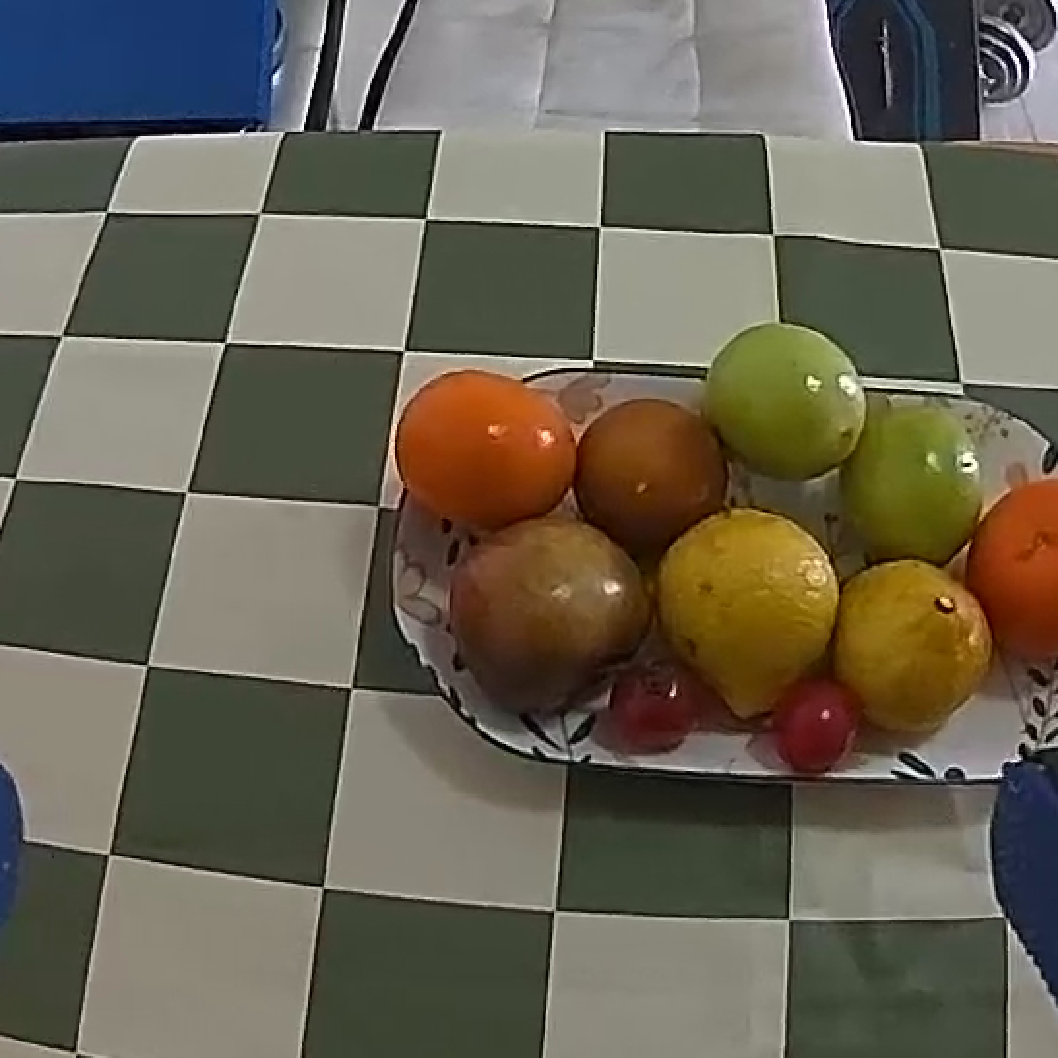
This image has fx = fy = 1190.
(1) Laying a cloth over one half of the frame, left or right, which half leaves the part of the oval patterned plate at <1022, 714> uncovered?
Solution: left
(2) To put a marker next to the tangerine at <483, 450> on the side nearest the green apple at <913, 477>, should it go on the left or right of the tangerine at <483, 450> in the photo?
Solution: right
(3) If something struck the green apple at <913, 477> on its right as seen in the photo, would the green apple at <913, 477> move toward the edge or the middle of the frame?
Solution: the middle
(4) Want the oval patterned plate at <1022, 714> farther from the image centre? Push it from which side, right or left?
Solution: left
